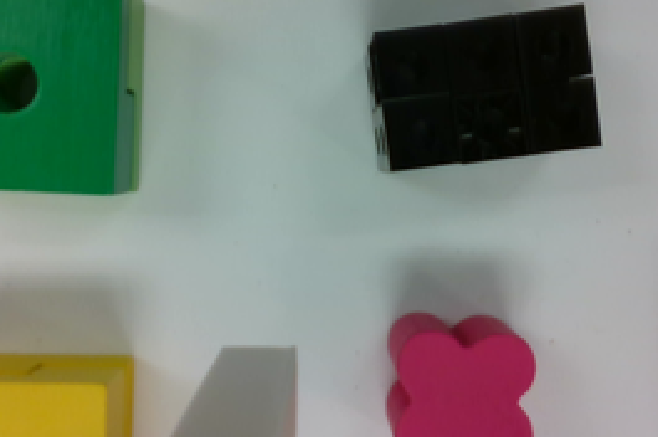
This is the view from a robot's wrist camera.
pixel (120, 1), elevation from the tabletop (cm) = 2.8
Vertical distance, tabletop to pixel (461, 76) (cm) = 3.6
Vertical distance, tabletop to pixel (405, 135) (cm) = 3.5
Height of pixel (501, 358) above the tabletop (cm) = 2.5
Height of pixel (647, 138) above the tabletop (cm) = 0.0
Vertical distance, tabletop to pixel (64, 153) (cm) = 2.9
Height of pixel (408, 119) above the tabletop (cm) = 3.5
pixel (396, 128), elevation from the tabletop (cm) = 3.5
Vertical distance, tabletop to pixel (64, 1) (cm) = 2.8
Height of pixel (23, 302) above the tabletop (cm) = 0.0
